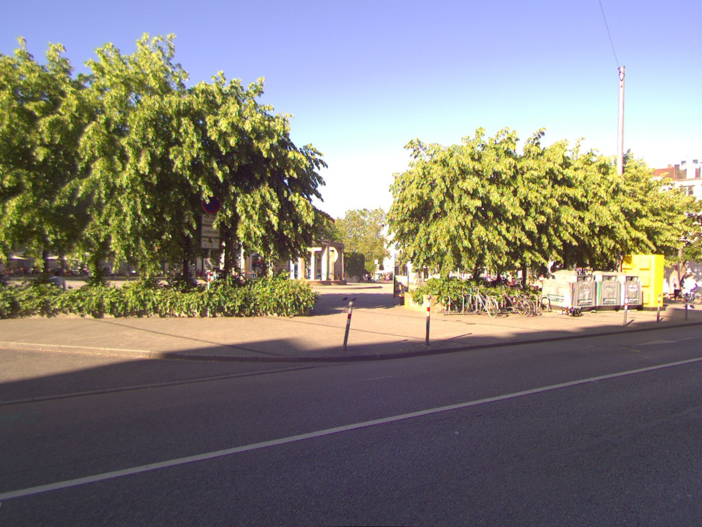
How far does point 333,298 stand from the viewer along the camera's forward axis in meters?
20.0

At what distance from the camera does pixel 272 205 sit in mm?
13346

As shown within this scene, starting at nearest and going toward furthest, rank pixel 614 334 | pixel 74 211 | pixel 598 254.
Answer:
pixel 614 334 < pixel 74 211 < pixel 598 254

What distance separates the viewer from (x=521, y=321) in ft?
43.2

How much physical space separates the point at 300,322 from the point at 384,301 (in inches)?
284

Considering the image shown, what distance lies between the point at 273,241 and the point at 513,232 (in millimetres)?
9048

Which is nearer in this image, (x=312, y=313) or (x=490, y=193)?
(x=312, y=313)

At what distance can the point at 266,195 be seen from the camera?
13.2m

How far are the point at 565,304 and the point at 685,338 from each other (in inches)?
238

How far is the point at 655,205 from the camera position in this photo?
21631 mm

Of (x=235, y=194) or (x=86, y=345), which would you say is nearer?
(x=86, y=345)

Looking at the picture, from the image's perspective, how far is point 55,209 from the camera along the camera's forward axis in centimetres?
1246

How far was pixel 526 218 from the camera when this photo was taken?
15776 millimetres

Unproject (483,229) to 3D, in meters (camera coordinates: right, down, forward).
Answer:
(4.69, -1.14, 15.11)

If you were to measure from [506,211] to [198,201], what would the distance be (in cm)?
1058

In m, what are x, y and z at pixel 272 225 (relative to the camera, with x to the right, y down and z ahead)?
(-2.32, -1.09, 12.93)

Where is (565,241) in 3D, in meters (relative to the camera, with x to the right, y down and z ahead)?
(10.54, -1.01, 20.72)

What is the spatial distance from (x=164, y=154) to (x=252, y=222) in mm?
3163

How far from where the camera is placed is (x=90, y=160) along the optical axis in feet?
37.2

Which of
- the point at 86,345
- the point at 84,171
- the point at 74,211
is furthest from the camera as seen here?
the point at 74,211

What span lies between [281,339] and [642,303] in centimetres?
1729

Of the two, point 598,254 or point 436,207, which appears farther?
point 598,254

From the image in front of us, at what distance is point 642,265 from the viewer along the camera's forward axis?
19126 mm
